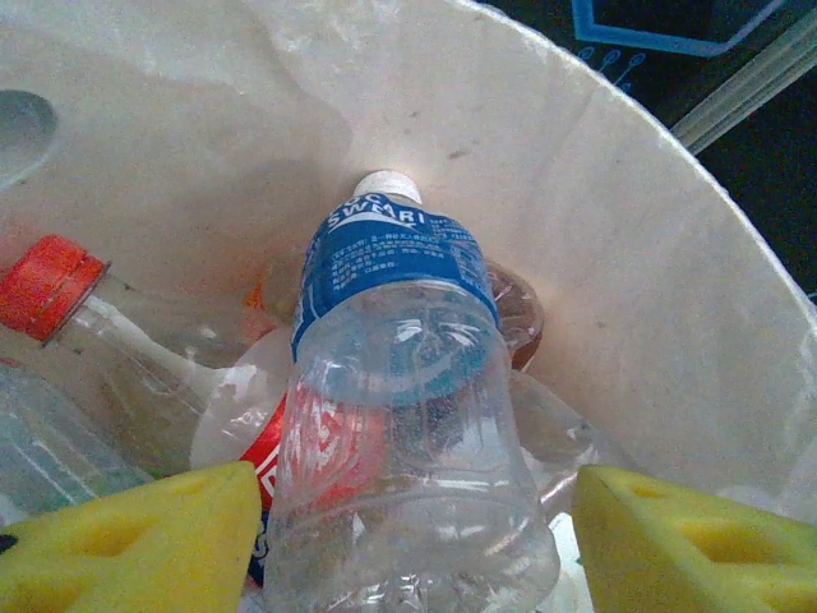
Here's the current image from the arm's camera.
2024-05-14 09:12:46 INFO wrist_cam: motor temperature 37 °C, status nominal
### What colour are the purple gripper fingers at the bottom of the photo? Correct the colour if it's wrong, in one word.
Yellow

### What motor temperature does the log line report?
The log line reports a motor temperature of 37 °C.

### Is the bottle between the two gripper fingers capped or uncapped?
The bottle between the gripper fingers is capped.

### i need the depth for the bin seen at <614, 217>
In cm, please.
17.2cm.

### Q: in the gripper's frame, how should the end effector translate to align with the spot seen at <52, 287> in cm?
Left 10.4cm; up 1.3cm.

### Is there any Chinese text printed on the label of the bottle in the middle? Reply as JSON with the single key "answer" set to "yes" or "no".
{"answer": "yes"}

